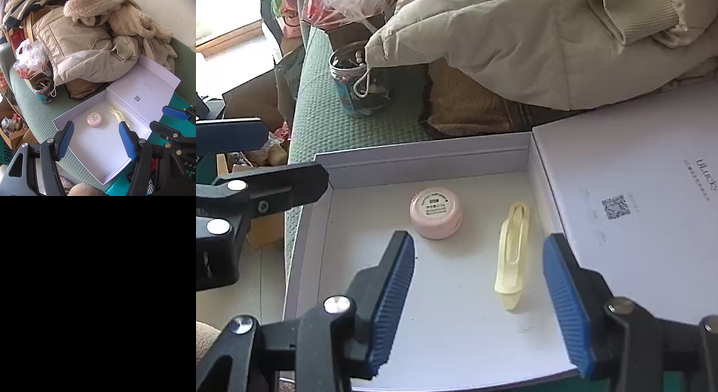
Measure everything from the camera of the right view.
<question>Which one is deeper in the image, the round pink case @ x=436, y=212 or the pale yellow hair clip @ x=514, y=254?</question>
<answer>the round pink case</answer>
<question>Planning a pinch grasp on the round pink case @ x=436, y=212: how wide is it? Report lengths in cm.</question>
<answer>about 4.9cm</answer>
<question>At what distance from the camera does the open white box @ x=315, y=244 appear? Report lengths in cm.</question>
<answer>about 28.4cm</answer>
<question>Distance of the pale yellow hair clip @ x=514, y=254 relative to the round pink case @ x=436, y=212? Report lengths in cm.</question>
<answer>about 8.5cm</answer>
